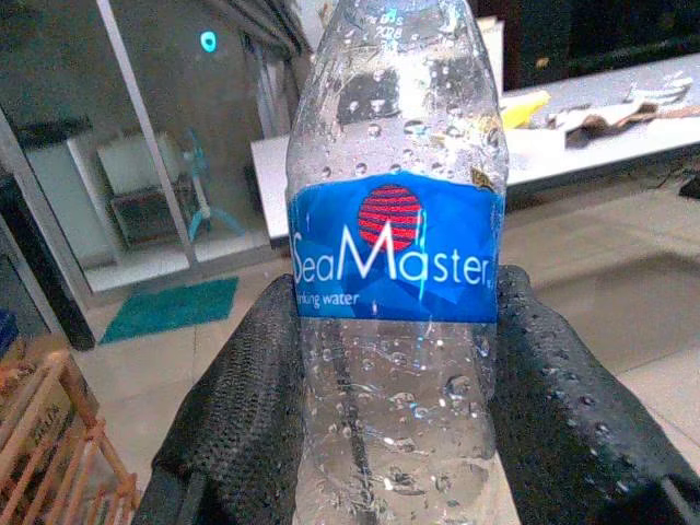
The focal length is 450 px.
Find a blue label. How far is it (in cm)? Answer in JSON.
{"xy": [399, 246], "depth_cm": 7.6}
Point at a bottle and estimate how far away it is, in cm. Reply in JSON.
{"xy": [397, 155], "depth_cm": 8.0}
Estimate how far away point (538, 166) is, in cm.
64.9
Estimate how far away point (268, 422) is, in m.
0.063
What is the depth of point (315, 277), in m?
0.084
